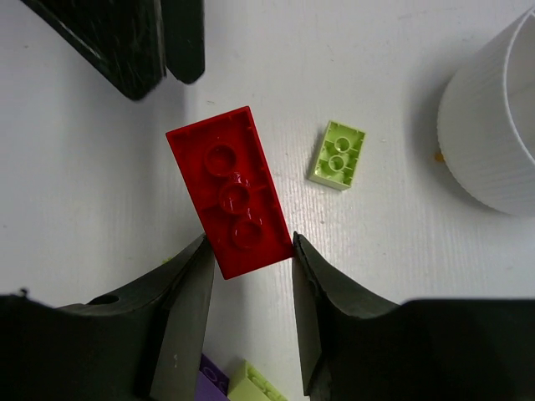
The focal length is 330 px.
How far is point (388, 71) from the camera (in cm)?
29.1
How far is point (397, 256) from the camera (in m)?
0.276
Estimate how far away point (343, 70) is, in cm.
28.9
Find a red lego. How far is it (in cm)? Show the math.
Position in the image: (218, 152)
Edge pixels: (207, 119), (257, 268)
Apparent size = √((257 - 207)² + (268 - 119)²) = 157 px
Real size ≈ 6.2 cm
Depth = focal length × real size / apparent size = 330 × 6.2 / 157 = 13.0 cm
